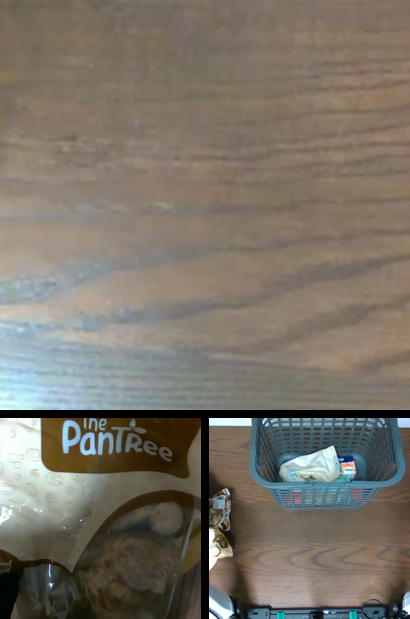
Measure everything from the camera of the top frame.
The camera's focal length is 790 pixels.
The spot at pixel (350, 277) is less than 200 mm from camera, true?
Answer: Nope.
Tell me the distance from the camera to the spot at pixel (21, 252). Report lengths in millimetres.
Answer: 368 mm.
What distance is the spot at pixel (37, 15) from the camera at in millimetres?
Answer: 370 mm.
